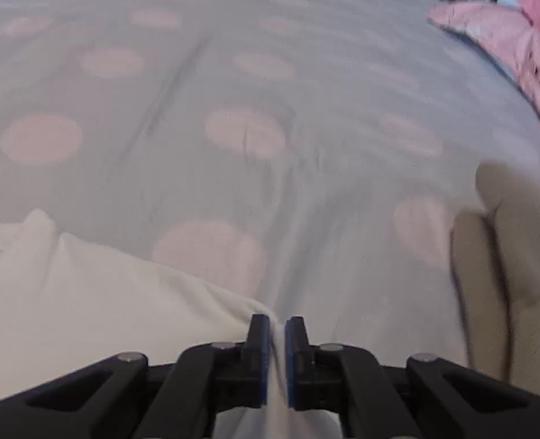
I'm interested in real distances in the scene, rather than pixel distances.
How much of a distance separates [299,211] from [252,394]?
0.735 feet

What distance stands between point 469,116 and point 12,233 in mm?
506

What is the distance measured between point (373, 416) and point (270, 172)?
27.6 cm

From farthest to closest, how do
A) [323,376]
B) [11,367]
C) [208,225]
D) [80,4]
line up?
[80,4], [208,225], [11,367], [323,376]

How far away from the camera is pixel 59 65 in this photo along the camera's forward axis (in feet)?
1.30

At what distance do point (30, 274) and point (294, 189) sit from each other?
19.4 centimetres

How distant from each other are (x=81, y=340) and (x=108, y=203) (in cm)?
10.8

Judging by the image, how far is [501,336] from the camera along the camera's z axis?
222 mm

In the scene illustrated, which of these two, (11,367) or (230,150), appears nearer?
(11,367)

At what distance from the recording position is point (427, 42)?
2.211 ft

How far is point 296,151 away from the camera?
0.36m

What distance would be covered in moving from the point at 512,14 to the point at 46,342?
0.90 m

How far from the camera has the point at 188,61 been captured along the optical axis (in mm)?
442

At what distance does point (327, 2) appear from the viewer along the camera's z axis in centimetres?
71.3

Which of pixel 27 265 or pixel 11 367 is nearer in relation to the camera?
pixel 11 367

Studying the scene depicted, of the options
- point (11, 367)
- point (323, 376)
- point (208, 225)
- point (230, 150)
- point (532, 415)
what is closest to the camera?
point (532, 415)

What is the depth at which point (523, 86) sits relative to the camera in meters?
0.62

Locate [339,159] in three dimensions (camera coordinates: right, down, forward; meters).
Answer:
(0.059, -0.051, 0.363)

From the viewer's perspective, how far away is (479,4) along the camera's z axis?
2.429 feet

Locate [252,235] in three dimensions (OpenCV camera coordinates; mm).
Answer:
(-11, 11, 282)

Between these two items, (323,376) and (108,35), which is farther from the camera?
(108,35)

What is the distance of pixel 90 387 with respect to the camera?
0.08 m

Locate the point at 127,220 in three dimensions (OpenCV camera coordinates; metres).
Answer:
(-0.093, 0.001, 0.272)
